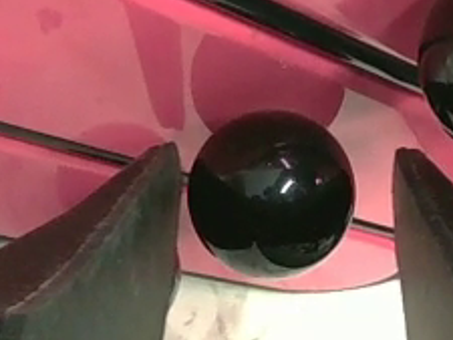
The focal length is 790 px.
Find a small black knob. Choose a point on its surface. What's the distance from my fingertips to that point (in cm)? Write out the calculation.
Where the fingertips would meet: pixel (284, 166), depth ≈ 14.9 cm
Small black knob: pixel (270, 178), depth ≈ 13.4 cm
Ahead = object depth - fingertip depth = 13.4 - 14.9 = -1.5 cm
Right of the fingertips ≈ -0.2 cm
Down from the fingertips ≈ 0.0 cm
Distance = sqrt(ahead^2 + right^2 + down^2) = sqrt((-1.5)^2 + (-0.2)^2 + 0.0^2) = 1.5 cm
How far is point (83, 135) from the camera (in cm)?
14.8
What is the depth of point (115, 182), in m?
0.124
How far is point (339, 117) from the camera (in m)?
0.145
